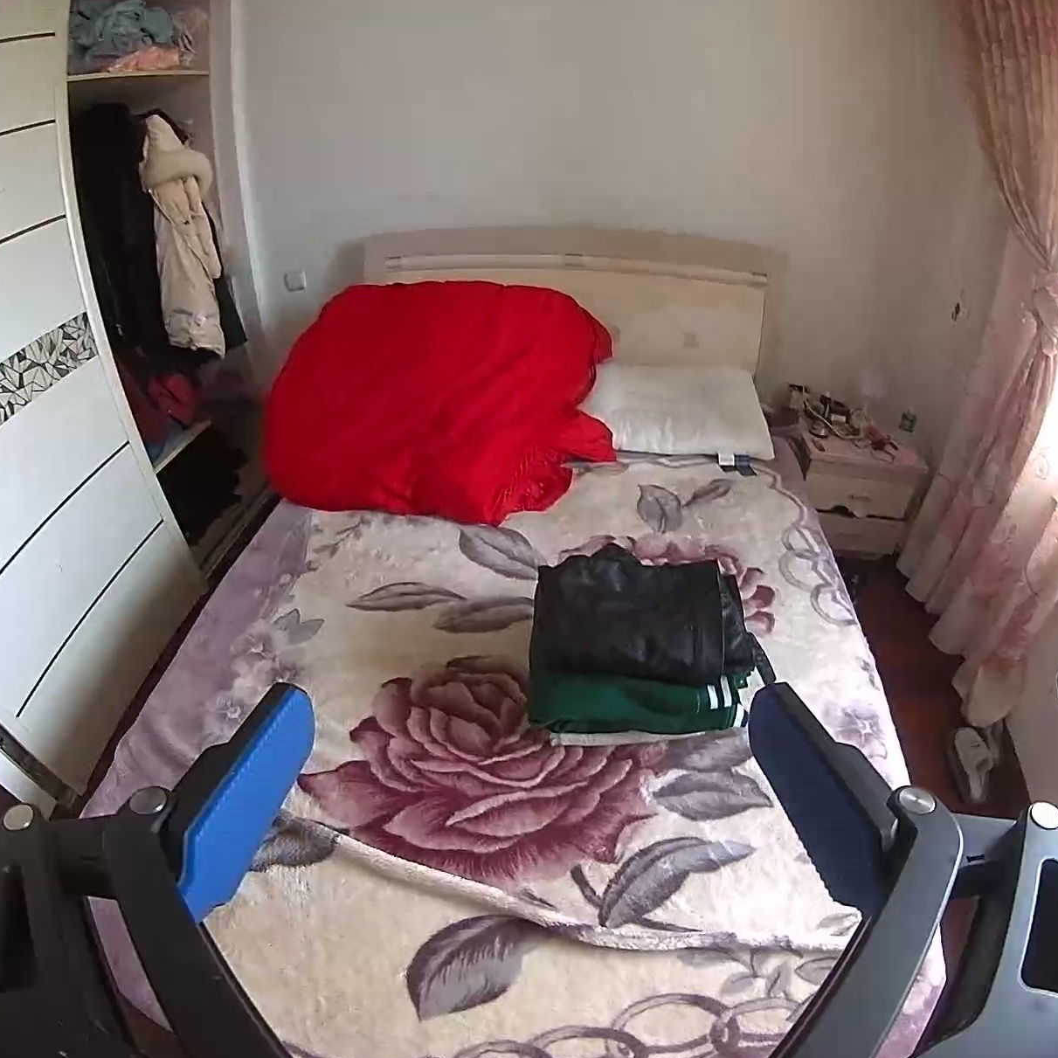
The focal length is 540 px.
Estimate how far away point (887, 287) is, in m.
1.47
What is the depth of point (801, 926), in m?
0.47
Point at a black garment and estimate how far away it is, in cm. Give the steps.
Position in the image: (608, 612)
Edge pixels: (535, 604), (744, 623)
Size in the image = √((744 − 535)² + (623 − 604)²) = 210 px
Physical size ≈ 29.9 cm
Depth = focal length × physical size / size in the image = 540 × 29.9 / 210 = 76.9 cm
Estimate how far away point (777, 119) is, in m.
1.25
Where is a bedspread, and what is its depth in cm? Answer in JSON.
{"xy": [462, 888], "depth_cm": 52.6}
